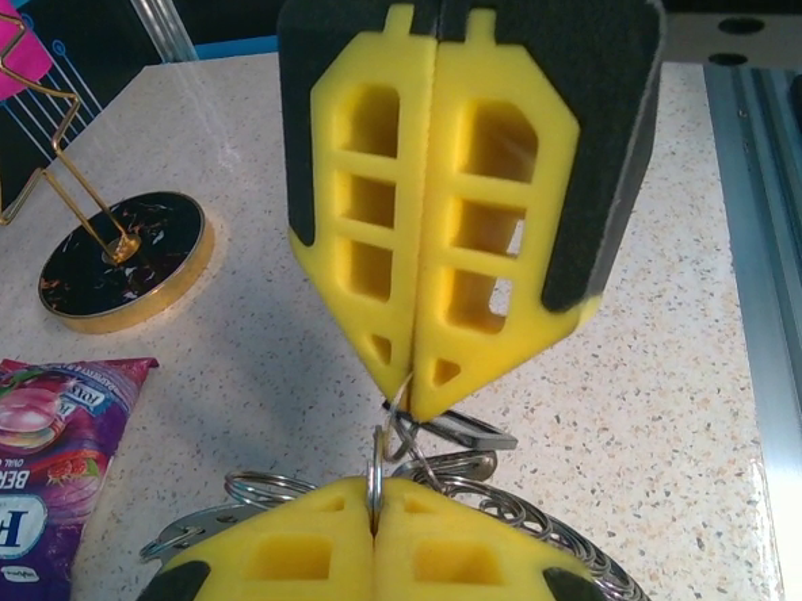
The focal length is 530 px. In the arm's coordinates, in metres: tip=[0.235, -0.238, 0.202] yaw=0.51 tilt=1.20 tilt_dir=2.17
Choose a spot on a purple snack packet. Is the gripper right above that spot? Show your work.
Purple snack packet: at (20, 471)
Where the gripper would land: below the image
Gap right in the image ≈ -0.261 m
Gap up in the image ≈ 0.099 m
Image right, in the arm's axes = (cos(yaw), sin(yaw)) = (cos(0.51), sin(0.51)) = (0.873, 0.488)
Image up, in the arm's axes = (-sin(yaw), cos(yaw)) = (-0.488, 0.873)
Move = gap right · image right + gap up · image up = -0.261 · (0.873, 0.488) + 0.099 · (-0.488, 0.873) = (-0.276, -0.041) m
Goal = tip + move = (0.235, -0.238) + (-0.276, -0.041) = (-0.041, -0.279) m
Length of the move = √((-0.276)² + (-0.041)²) = 0.279 m
Lined up (within 0.02 m)? 0.279 ≥ 0.02, so no
